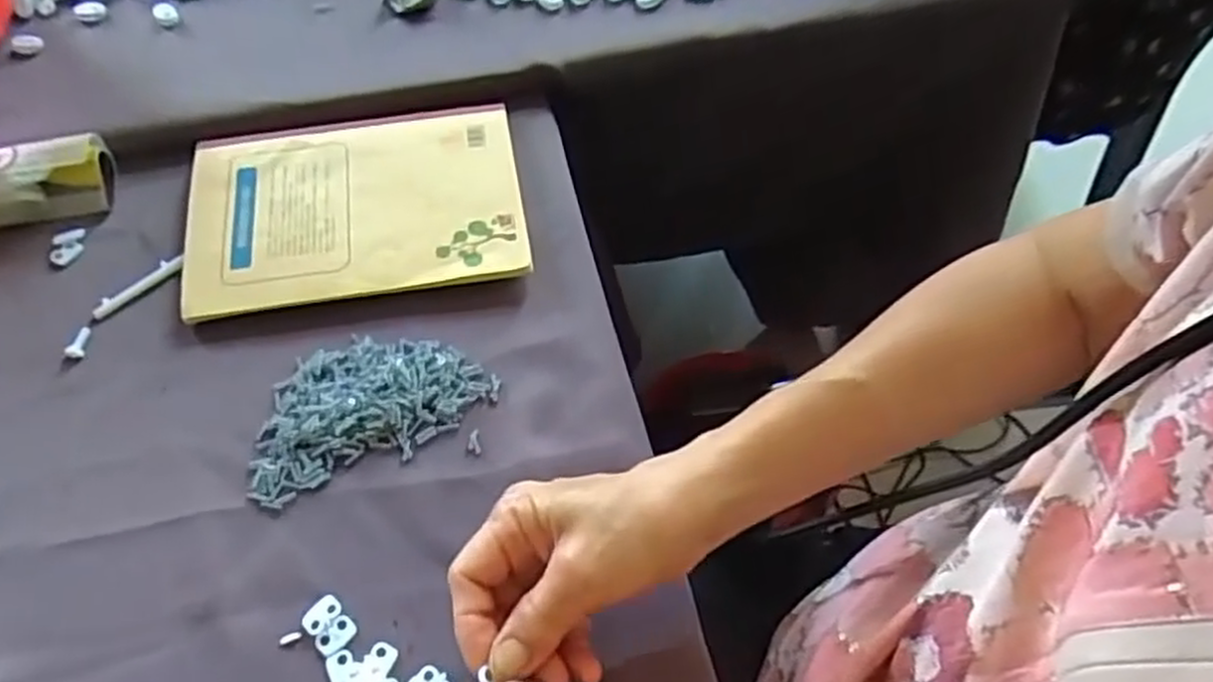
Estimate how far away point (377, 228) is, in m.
0.487
